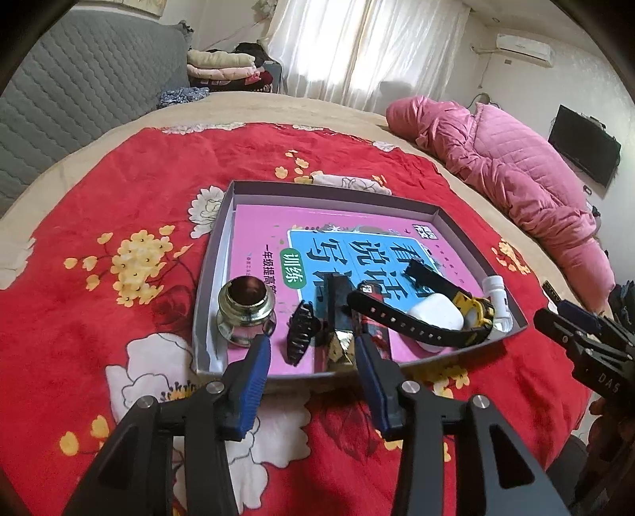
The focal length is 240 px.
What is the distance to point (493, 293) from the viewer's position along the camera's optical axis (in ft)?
0.651

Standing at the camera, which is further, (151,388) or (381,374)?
(151,388)

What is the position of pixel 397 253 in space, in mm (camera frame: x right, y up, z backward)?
(94, 28, -264)

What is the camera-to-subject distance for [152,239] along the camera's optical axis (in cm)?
20.1

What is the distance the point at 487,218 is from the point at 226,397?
2.186 ft

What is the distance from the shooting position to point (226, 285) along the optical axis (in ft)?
0.479

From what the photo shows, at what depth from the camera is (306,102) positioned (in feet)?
3.681

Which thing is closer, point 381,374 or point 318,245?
point 381,374

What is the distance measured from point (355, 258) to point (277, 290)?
0.297 ft

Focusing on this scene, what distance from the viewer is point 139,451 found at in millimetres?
42

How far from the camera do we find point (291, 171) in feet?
1.161

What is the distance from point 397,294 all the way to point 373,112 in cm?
291.4

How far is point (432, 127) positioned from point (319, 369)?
978 mm

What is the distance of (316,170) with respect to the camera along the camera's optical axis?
1.235 ft

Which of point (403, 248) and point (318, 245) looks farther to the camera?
point (403, 248)

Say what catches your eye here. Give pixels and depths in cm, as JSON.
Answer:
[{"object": "grey shallow box", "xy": [216, 254], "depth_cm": 18.7}, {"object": "metal cap", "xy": [246, 310], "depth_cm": 13.8}, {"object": "dark bar", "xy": [337, 317], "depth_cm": 16.0}, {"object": "black-yellow watch", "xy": [469, 307], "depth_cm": 18.9}]

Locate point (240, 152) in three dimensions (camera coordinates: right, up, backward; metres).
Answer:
(-0.131, 0.223, -0.379)

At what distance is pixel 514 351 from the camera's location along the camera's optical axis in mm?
197
